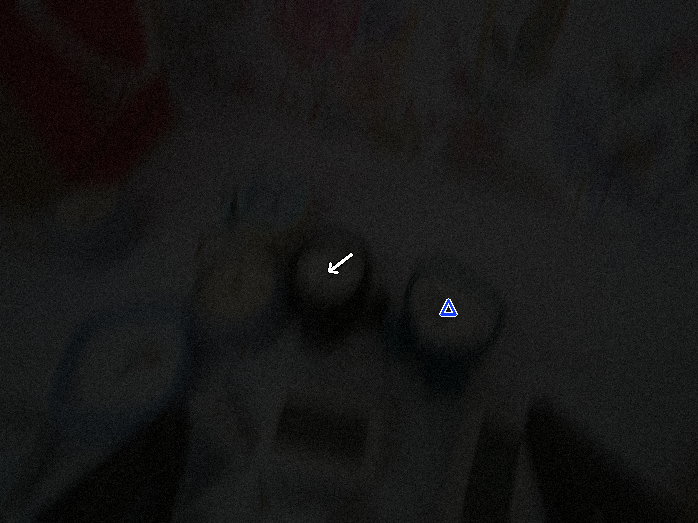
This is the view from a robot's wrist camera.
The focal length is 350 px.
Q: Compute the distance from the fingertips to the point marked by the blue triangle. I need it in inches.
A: 8.7 inches
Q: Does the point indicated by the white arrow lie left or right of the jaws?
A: left
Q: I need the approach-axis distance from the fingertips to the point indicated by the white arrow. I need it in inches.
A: 8.6 inches
